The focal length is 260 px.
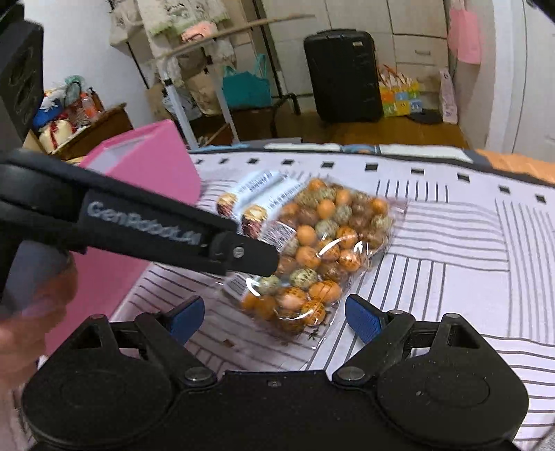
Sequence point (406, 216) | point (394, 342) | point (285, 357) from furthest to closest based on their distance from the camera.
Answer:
point (406, 216) > point (285, 357) > point (394, 342)

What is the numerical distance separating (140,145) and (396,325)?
0.27 meters

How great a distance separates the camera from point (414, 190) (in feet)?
0.76

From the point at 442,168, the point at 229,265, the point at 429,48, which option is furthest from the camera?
the point at 429,48

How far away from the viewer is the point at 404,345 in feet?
0.25

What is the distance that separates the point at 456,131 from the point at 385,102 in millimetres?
441

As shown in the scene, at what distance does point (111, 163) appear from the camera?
0.37 m

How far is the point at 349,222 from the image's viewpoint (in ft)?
0.64

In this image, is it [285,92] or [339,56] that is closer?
[339,56]

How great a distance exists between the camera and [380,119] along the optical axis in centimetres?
128.1

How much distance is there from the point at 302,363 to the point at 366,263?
8.5 cm

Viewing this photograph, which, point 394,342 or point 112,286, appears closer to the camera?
point 394,342

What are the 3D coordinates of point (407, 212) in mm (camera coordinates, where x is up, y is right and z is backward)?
(26, 123, -216)

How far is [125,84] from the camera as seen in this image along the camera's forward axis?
4.371 feet

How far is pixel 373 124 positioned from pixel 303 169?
1211 mm

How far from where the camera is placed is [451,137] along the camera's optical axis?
1.04m

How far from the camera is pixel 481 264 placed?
0.16 meters

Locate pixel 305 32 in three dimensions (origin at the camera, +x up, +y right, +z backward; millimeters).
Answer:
(1177, 171, -1108)

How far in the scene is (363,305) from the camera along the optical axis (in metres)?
0.11

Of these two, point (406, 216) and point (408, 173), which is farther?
point (408, 173)

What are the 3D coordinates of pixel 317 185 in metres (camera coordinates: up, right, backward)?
(0.049, 0.038, -0.224)

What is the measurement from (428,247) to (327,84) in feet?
4.26

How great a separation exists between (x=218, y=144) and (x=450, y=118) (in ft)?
4.30
